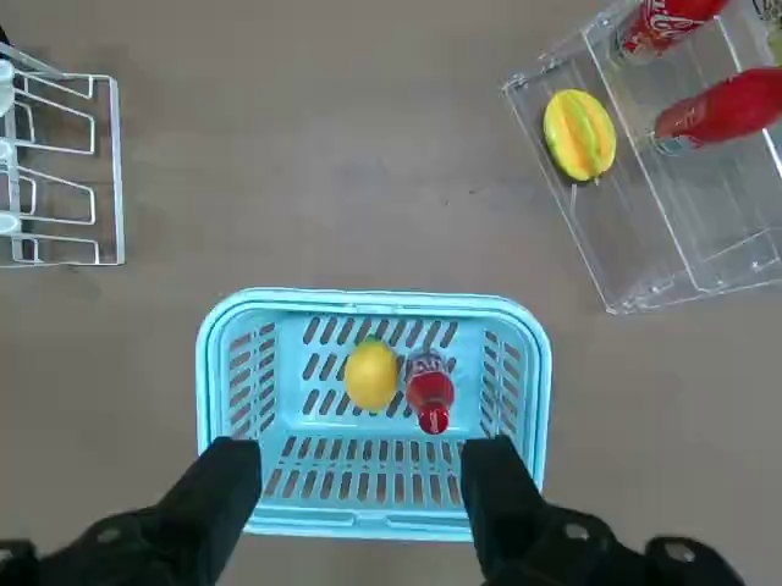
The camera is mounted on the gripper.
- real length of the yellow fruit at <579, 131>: 10 centimetres
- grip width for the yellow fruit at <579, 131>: 7 centimetres
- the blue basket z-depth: 53 centimetres
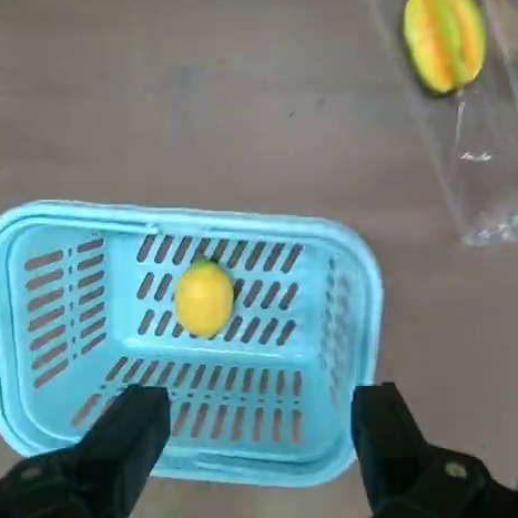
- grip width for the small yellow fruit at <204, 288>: 6 centimetres
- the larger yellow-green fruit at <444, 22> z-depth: 39 centimetres
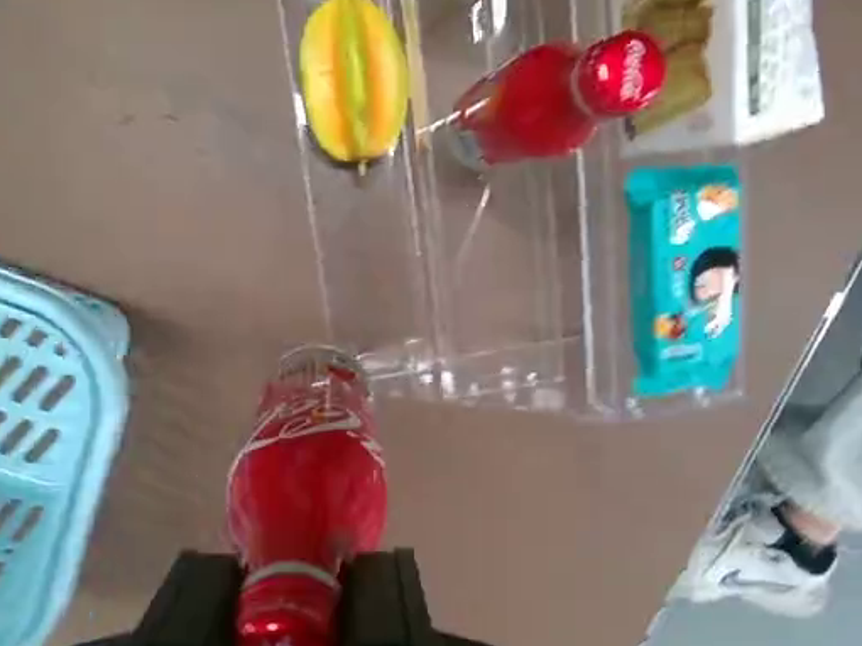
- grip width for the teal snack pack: 5 centimetres
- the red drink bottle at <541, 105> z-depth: 28 centimetres
